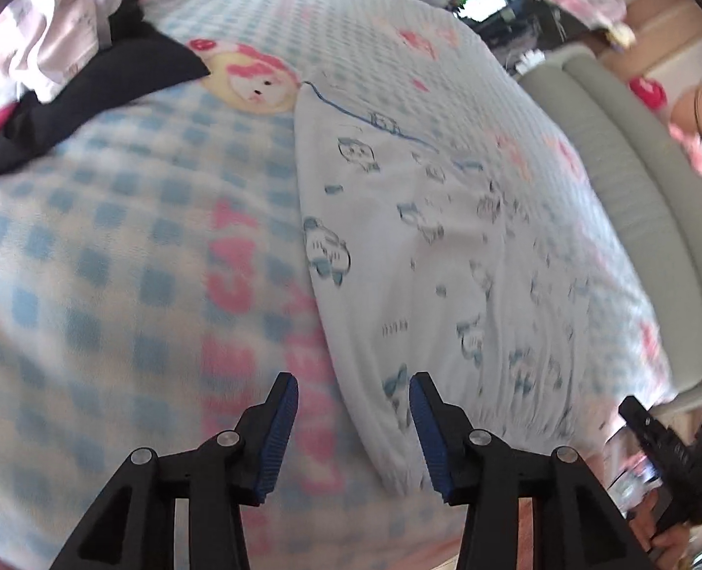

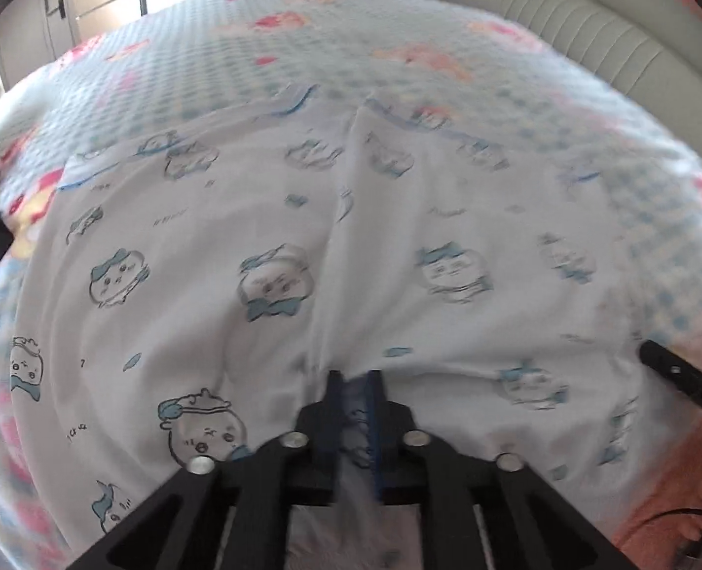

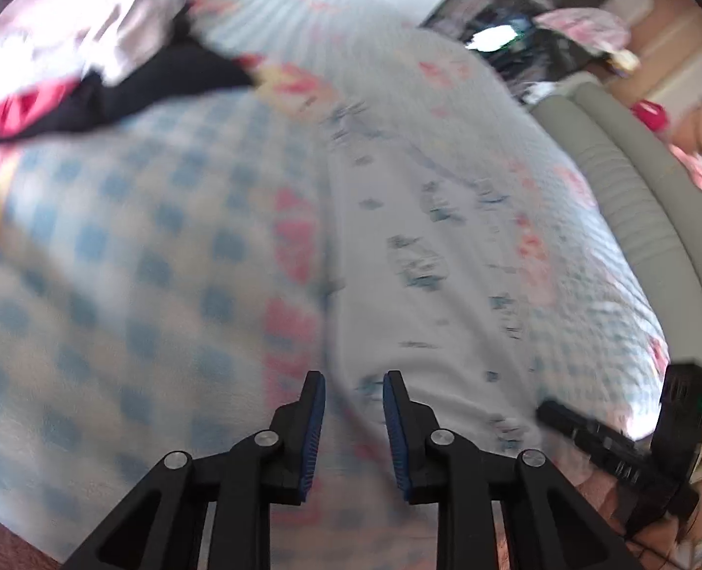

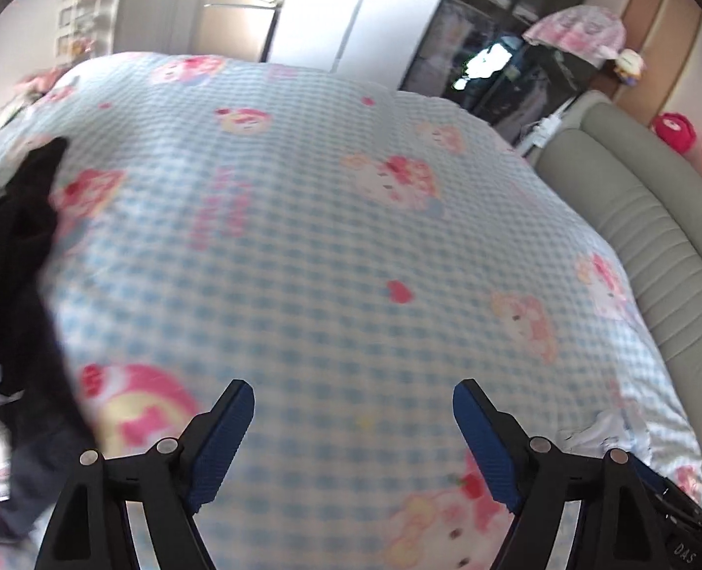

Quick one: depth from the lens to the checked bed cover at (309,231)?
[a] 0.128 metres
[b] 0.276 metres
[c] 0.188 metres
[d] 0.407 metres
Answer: d
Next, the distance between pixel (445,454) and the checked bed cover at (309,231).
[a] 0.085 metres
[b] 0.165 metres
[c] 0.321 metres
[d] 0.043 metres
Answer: c
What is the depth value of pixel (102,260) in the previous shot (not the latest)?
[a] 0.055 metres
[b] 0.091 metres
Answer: b
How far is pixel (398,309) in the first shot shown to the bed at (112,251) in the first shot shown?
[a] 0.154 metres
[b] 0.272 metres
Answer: a
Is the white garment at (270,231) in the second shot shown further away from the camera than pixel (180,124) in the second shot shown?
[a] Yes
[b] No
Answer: b
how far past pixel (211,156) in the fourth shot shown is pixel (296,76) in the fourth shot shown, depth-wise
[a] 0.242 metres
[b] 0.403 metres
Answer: a
